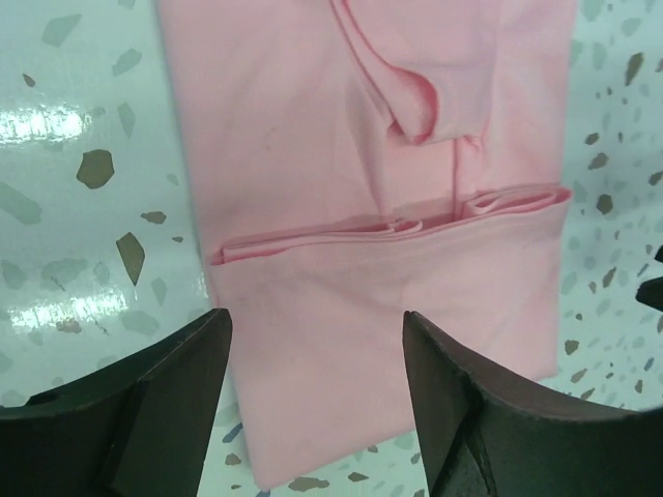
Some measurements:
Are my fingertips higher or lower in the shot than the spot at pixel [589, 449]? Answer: higher
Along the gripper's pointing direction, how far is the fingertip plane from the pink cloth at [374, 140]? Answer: approximately 12.4 centimeters
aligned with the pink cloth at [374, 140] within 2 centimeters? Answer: no
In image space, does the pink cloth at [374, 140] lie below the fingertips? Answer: no
